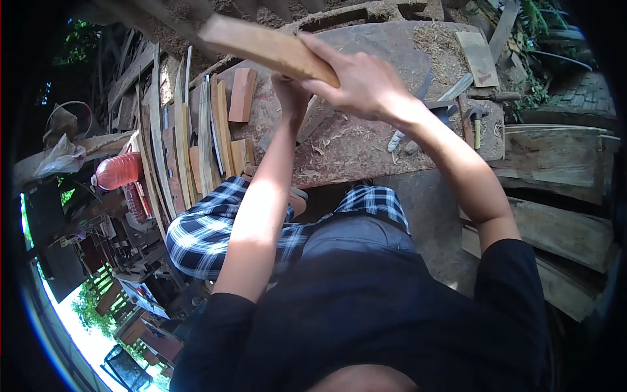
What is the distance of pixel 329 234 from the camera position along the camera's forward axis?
1.189 ft

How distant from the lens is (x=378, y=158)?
568 mm

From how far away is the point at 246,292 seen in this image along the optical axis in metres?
0.20

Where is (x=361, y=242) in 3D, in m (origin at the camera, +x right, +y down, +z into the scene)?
(0.072, 0.076, 0.337)

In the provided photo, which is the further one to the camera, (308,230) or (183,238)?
(308,230)

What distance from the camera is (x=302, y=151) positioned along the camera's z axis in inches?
23.74

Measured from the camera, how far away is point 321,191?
1.52 meters

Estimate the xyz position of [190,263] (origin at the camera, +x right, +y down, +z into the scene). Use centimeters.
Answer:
(-22.2, 11.3, 28.1)

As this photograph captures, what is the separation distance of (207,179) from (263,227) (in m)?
0.49

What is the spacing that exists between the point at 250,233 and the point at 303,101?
0.747 feet

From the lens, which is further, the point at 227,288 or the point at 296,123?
the point at 296,123

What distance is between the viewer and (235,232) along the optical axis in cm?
27.0

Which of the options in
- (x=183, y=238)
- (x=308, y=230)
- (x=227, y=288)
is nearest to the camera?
(x=227, y=288)

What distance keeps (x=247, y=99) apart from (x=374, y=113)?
0.48 metres

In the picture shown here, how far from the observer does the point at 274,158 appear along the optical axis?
29.7 cm

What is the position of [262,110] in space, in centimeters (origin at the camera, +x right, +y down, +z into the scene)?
(-18.0, -27.6, 57.8)

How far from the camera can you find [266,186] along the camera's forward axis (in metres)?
0.29

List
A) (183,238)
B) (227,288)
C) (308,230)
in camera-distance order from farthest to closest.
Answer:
(308,230) > (183,238) > (227,288)

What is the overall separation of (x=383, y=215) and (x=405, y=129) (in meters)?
0.27

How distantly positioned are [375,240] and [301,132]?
36.4cm

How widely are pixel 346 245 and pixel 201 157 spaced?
58.5 centimetres

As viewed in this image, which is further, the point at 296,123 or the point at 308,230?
the point at 308,230

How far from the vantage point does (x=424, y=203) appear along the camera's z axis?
1.18 m
